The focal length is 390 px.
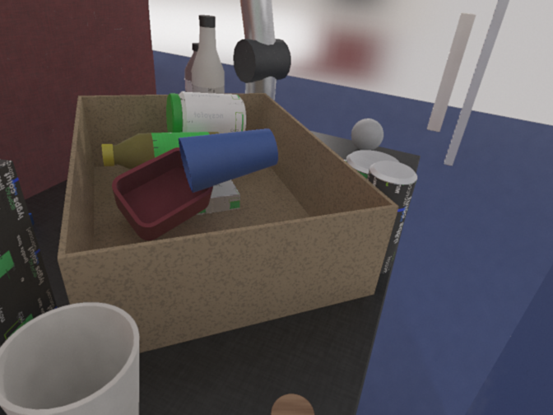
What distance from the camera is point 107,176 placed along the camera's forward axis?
24.73 inches

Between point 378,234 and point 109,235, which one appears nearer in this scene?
point 378,234

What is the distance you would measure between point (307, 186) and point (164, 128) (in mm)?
273

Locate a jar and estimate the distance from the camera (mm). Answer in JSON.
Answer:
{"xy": [205, 113], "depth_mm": 579}

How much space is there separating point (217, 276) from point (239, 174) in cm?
16.3

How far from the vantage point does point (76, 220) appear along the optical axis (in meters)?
0.369

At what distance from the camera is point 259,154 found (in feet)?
1.535

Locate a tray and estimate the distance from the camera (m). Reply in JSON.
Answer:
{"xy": [158, 195], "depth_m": 0.519}

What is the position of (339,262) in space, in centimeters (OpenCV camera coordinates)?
(6.5, 5.6, 39.5)

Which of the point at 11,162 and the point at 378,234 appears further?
the point at 378,234

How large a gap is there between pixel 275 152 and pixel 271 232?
163mm

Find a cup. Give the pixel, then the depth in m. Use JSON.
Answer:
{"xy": [226, 156], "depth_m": 0.452}

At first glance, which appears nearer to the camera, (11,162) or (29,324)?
(29,324)

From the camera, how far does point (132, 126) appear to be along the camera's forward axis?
2.099 ft

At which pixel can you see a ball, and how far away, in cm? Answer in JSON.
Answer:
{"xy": [367, 134], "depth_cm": 77.3}

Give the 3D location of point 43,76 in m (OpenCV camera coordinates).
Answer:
(-0.432, -0.242, 0.730)

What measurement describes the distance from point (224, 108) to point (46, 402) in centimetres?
43.8

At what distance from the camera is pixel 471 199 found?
101.16 inches

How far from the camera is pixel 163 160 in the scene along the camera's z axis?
50.0 centimetres

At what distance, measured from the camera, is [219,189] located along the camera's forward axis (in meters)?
0.567

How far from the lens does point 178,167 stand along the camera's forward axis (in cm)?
54.3
